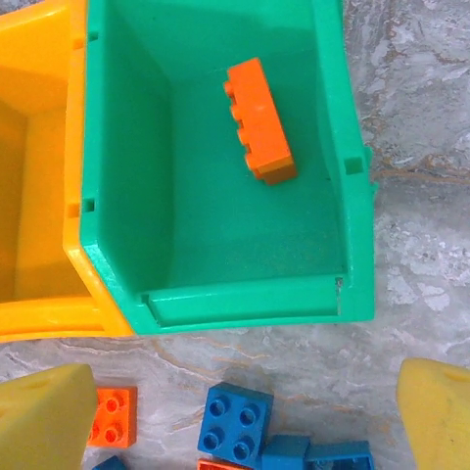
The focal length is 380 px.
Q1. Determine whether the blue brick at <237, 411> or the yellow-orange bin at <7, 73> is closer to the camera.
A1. blue brick

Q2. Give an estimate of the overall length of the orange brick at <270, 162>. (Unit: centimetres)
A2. 6.9

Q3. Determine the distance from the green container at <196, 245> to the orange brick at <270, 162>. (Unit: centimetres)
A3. 6.9

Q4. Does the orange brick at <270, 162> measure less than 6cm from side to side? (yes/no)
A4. yes

